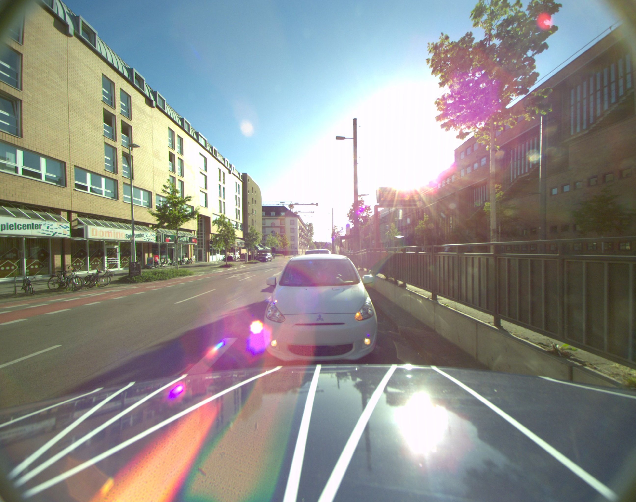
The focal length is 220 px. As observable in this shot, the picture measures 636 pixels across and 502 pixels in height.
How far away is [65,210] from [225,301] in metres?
16.5

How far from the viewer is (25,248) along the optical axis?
45.4ft

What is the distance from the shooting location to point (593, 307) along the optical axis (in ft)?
5.25

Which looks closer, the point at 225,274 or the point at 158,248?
the point at 225,274

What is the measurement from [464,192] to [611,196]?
25425mm

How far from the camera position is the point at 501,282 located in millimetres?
2401

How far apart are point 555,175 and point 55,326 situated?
133ft

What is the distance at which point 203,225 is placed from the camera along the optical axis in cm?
3497

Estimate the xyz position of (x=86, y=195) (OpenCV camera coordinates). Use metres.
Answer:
(-17.36, -4.34, 16.68)

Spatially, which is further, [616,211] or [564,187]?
[564,187]

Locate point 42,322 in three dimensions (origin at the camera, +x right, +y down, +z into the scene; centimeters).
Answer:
(-753, 188, 608)

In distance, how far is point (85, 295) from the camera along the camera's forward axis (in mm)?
10499

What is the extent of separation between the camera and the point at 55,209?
14.9 meters

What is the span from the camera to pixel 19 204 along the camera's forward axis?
43.3 feet

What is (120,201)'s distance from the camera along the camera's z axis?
768 inches

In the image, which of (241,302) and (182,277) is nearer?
(241,302)

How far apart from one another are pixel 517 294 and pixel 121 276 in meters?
22.9

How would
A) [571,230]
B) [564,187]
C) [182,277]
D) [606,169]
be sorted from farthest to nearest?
1. [564,187]
2. [571,230]
3. [606,169]
4. [182,277]

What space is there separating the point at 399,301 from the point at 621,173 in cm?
3136

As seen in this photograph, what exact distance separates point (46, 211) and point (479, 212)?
53863 mm

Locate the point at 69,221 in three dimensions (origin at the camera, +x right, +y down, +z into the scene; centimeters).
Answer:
(-1764, -228, 1580)

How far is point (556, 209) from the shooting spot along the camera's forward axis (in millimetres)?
25493

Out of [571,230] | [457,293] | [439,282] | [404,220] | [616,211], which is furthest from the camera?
[404,220]
